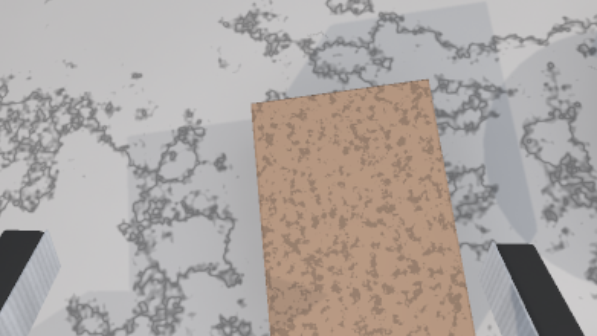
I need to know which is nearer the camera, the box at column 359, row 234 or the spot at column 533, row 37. The box at column 359, row 234, I think.
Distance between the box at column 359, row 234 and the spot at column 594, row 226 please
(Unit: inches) About 3.5 inches.
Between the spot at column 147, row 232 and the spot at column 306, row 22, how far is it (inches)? Looks like 4.3 inches.
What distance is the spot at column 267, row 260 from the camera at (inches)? Approximately 6.4 inches.
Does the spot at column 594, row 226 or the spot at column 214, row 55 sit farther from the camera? The spot at column 214, row 55 is more distant.
